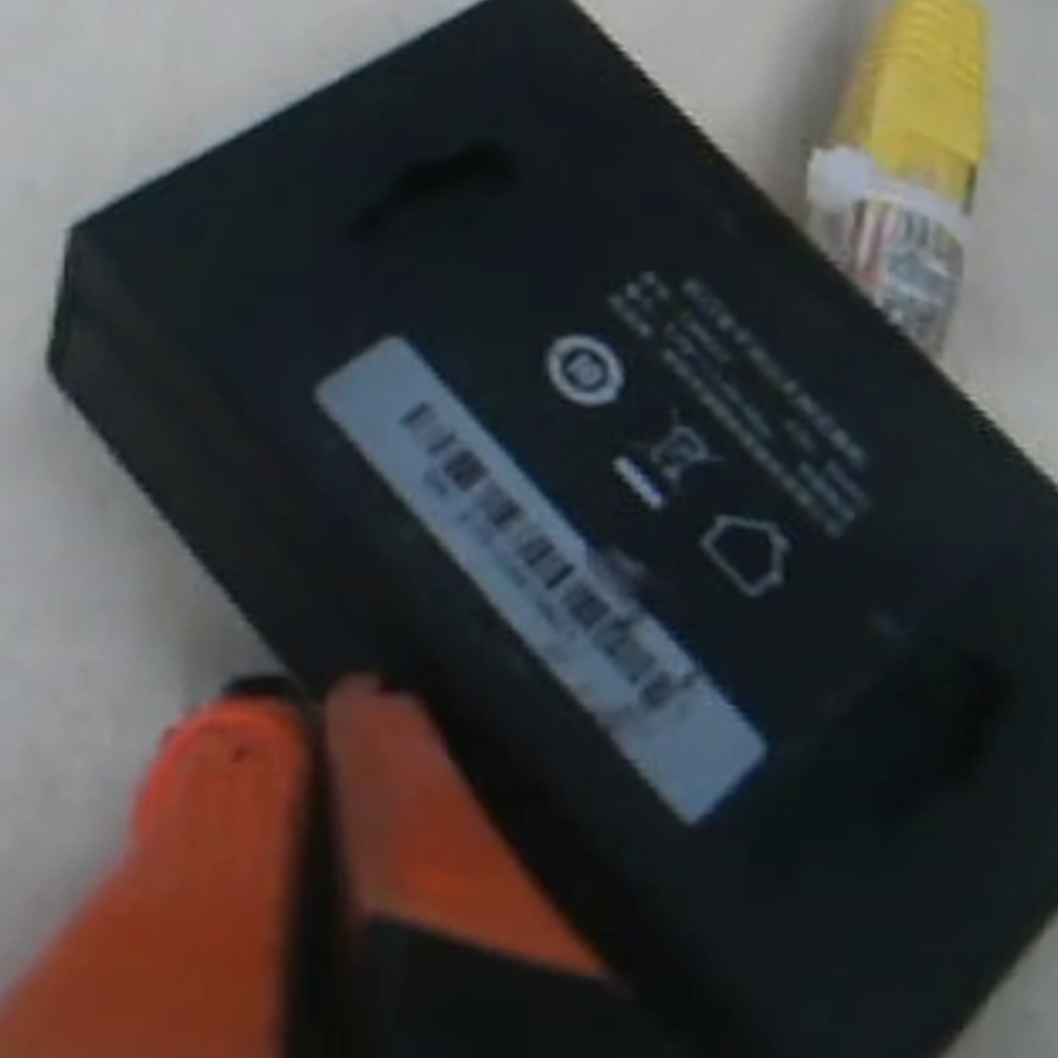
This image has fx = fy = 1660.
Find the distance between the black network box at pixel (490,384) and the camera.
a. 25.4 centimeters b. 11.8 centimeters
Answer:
b
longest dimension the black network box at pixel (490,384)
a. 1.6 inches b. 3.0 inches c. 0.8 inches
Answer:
b
